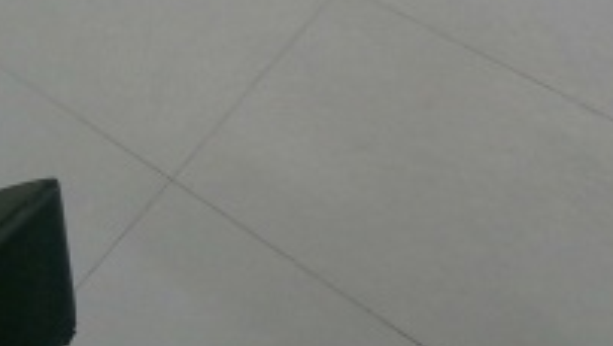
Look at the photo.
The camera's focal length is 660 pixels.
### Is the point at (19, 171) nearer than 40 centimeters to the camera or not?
Yes.

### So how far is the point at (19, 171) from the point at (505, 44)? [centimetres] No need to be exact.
16 centimeters.

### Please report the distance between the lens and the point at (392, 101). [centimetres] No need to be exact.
21 centimeters.

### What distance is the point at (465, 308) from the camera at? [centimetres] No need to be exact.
18 centimeters.

